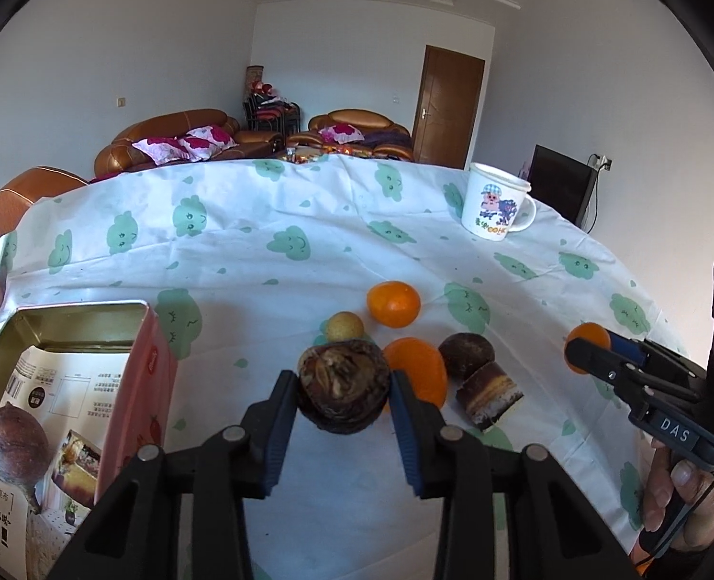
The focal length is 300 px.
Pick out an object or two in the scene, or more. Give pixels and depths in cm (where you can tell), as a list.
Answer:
- bench [304,207]: 36.3 cm
- open tin [79,322]

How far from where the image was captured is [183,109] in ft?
7.948

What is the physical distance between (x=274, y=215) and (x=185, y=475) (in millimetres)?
325

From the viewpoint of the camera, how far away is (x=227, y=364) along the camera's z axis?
16.7cm

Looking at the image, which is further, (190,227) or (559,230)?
(559,230)

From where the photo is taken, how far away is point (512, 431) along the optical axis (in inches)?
5.99

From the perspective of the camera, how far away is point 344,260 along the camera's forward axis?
285 mm

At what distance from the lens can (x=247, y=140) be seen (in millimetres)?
2896

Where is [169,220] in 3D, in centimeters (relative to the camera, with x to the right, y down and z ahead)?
(-22.4, -8.7, 29.3)

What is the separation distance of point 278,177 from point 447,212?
26.4 cm

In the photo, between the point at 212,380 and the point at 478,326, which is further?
the point at 478,326

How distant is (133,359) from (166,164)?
7.551 feet

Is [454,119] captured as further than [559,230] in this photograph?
Yes

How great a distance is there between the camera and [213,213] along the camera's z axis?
0.315 meters

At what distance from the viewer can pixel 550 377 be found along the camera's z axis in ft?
0.627

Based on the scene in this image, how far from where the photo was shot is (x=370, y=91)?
11.571 ft

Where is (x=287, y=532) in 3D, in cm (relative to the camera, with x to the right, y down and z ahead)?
(-3.0, 10.8, 9.4)
